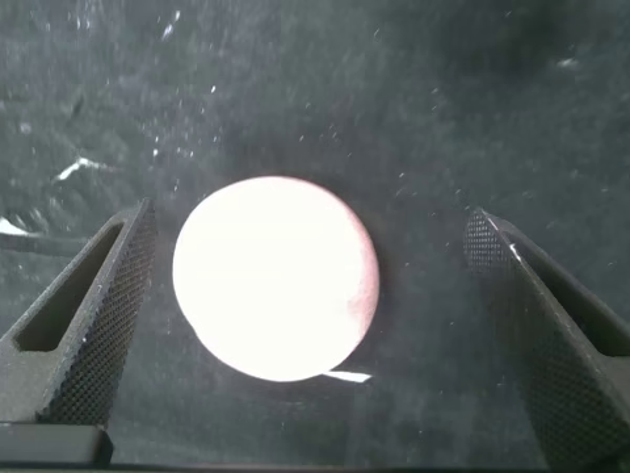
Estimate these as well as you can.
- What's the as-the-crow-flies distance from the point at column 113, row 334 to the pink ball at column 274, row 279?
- Approximately 1.8 inches
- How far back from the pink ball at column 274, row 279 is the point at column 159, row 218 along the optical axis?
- Approximately 1.5 inches
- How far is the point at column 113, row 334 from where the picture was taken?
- Approximately 3.5 inches
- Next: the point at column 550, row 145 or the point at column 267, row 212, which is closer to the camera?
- The point at column 267, row 212
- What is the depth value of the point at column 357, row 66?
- Approximately 5.8 inches
